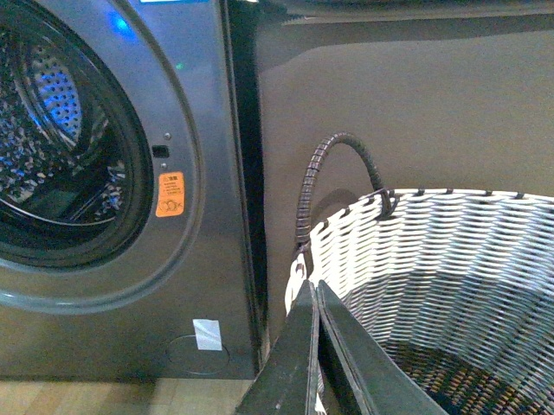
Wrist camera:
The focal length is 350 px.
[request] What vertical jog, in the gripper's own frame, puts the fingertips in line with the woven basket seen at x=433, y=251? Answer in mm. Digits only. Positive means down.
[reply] 182
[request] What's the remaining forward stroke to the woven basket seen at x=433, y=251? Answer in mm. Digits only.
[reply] 264
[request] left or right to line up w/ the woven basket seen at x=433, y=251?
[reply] right
